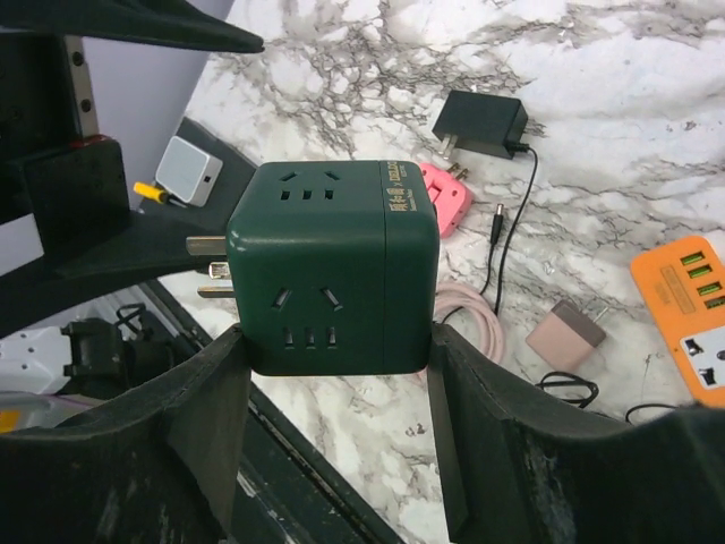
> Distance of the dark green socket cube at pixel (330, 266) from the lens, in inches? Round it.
5 inches
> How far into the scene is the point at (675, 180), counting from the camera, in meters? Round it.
0.33 meters
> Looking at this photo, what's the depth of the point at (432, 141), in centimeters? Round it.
45 centimeters
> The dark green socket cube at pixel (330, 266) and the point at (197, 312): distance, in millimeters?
543 millimeters
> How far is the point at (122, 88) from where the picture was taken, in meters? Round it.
0.68 meters
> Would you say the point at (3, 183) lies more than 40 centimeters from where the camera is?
no
